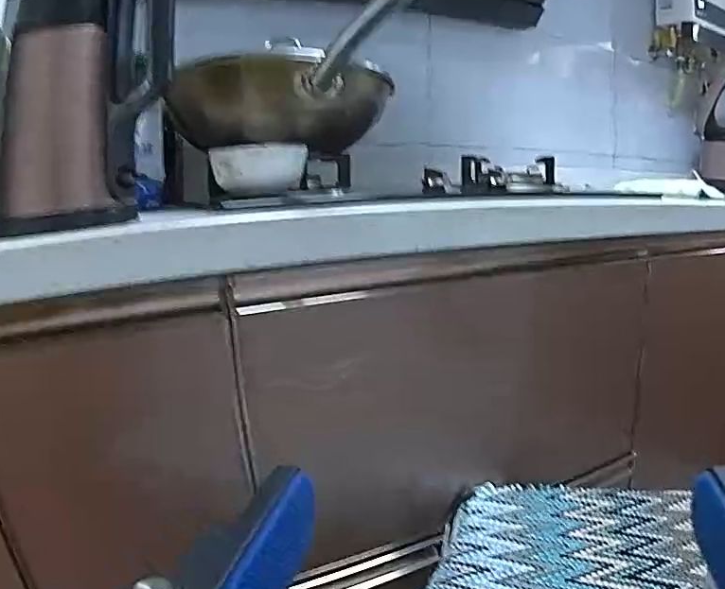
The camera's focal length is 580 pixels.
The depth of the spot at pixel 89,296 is 45cm.
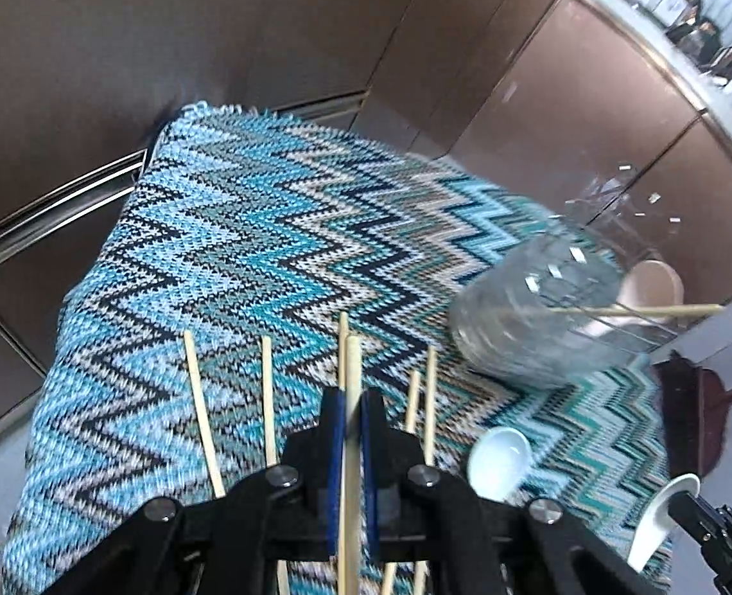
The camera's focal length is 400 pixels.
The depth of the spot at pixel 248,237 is 28cm.
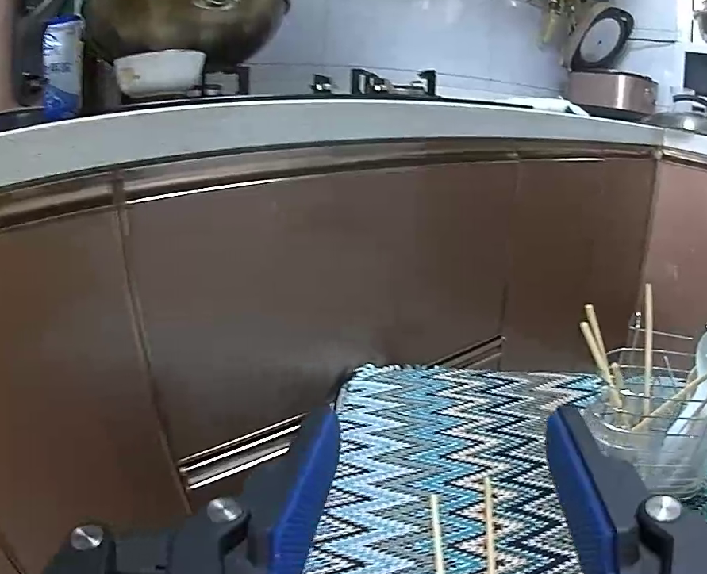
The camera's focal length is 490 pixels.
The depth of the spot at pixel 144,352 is 46cm.
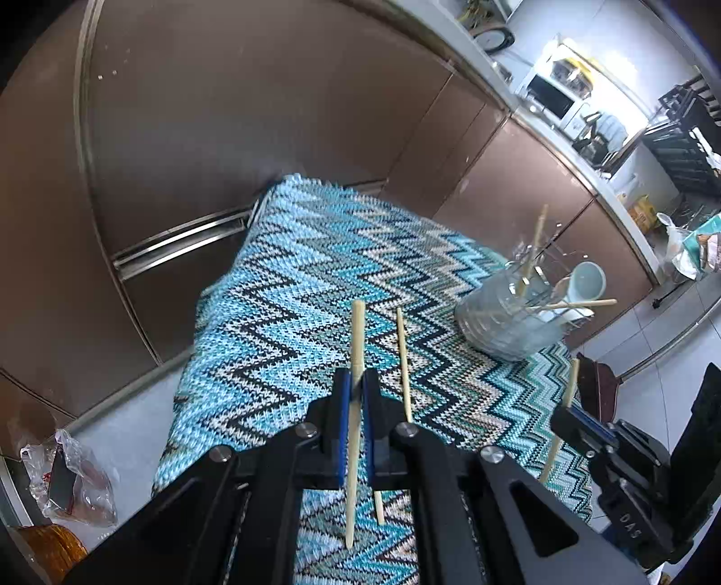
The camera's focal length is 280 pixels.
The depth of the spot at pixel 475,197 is 102cm.
